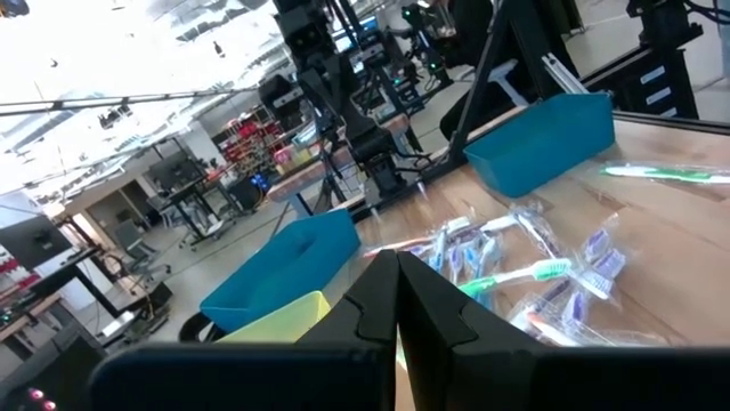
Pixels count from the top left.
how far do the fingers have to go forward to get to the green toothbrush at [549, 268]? 20.2 cm.
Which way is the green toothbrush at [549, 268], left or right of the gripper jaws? Right.
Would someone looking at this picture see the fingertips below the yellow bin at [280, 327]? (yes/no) No.
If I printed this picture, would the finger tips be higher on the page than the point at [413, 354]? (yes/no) Yes.
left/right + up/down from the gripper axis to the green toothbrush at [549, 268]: 15.6 cm to the right, then 11.1 cm down.
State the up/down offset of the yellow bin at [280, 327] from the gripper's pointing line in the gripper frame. 24.3 cm down.
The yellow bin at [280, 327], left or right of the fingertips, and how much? 12.1 cm to the left.
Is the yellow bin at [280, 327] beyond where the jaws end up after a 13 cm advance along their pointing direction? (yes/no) Yes.
